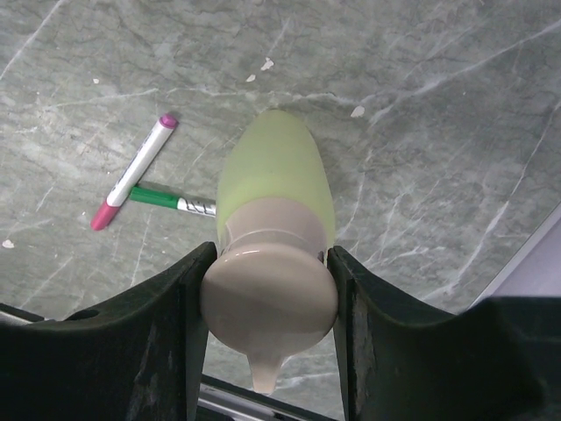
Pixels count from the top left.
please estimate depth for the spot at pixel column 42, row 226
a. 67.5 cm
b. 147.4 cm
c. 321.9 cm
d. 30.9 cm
d.
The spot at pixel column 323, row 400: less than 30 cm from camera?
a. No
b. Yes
a.
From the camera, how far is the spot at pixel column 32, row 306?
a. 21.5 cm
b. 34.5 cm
b.
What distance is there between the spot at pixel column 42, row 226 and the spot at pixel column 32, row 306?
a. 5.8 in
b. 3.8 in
b.
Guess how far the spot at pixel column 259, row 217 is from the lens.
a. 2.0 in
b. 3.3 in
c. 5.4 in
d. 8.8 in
c.
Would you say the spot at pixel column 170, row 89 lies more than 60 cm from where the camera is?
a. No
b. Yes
a.
